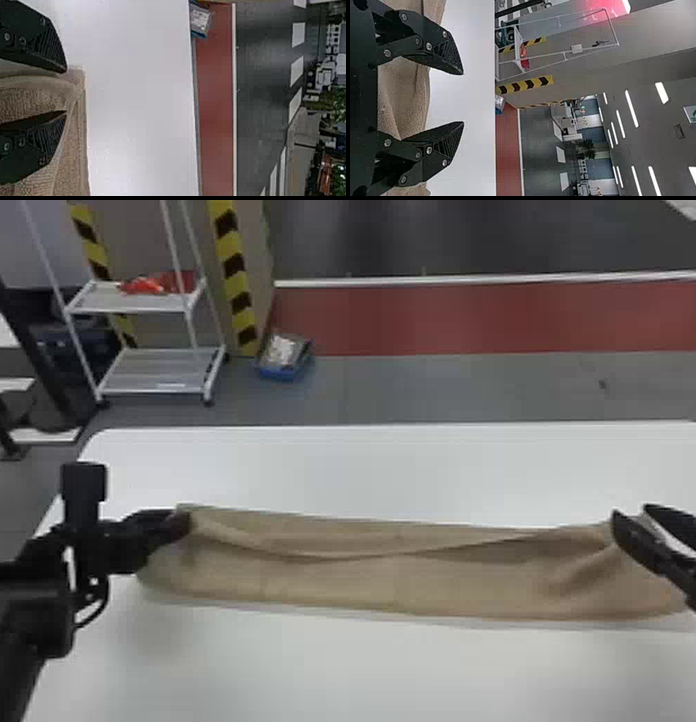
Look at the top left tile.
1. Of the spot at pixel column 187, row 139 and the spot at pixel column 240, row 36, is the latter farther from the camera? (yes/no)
Yes.
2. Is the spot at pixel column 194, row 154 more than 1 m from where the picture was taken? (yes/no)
No.
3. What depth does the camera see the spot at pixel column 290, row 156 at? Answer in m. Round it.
6.5 m.
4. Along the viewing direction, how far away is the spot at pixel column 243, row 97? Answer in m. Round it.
3.3 m.
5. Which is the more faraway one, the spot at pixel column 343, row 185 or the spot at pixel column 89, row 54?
The spot at pixel column 343, row 185.
